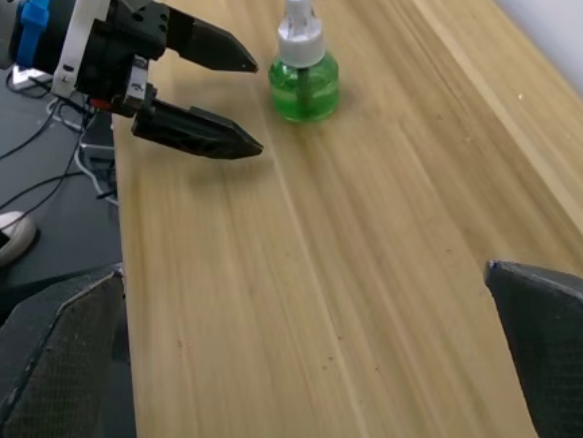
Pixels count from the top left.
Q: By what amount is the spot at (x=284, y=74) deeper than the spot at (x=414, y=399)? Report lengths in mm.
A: Depth difference is 82 millimeters.
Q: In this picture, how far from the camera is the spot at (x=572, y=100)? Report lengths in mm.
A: Around 359 millimeters.
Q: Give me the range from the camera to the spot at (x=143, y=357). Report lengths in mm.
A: Its depth is about 278 millimeters.
